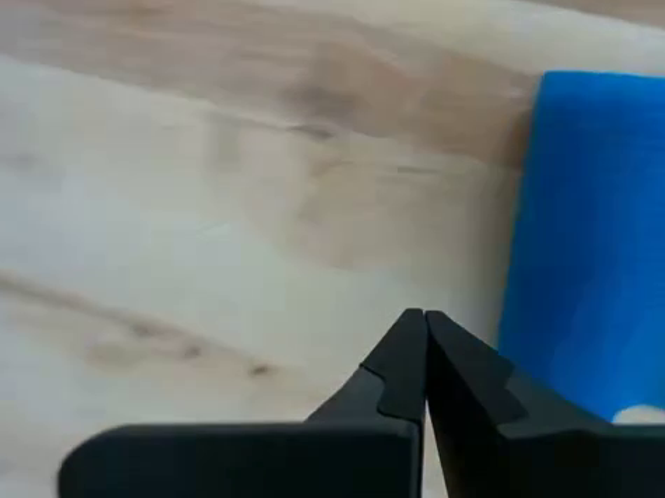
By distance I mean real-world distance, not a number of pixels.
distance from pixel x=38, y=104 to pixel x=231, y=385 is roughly 12 cm
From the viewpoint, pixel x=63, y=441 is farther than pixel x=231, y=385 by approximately 3 cm.
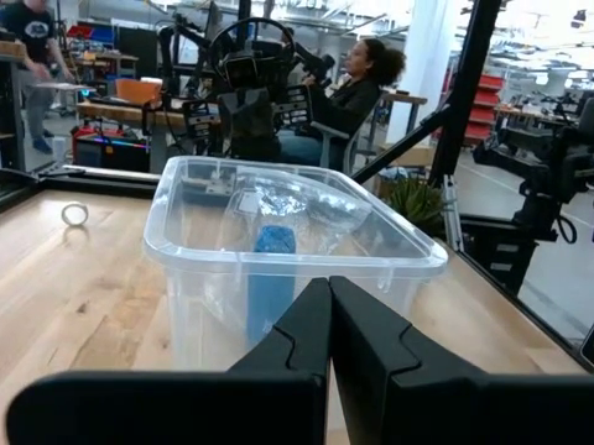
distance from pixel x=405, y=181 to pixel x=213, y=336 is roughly 48 cm
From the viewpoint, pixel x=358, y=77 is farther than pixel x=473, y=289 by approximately 221 cm.
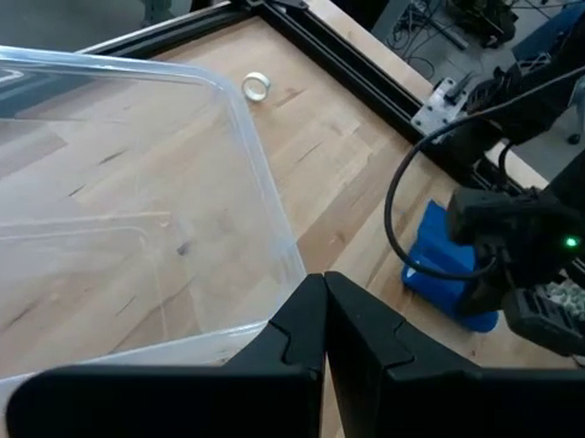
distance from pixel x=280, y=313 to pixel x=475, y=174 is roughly 57 cm
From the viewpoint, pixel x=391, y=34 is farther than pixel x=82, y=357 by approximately 216 cm.
